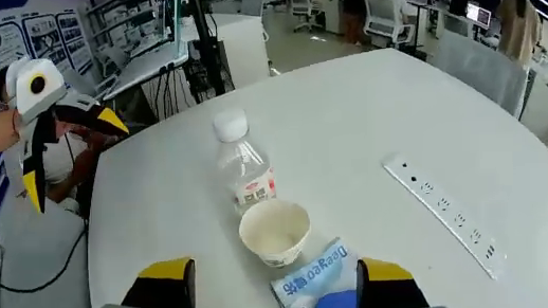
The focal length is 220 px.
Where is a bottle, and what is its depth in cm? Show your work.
Position in the image: (243, 165)
Edges: (219, 169), (260, 149)
Size in the image = √((260 − 219)² + (169 − 149)²) = 46 px
Actual size ≈ 4.9 cm
Distance = focal length × actual size ÷ size in the image = 220 × 4.9 ÷ 46 = 23.4 cm
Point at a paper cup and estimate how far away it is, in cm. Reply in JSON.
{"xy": [274, 229], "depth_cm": 26.3}
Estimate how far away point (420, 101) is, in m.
0.492
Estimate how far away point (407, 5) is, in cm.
196.1
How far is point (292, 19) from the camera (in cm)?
430.1
